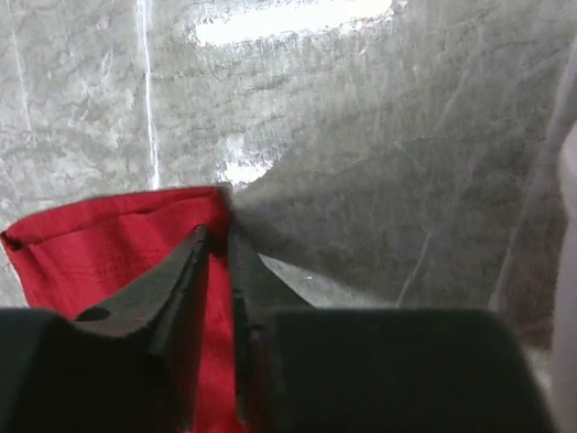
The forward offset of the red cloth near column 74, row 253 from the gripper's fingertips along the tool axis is 2.8 cm.
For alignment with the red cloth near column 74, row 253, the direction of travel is left.
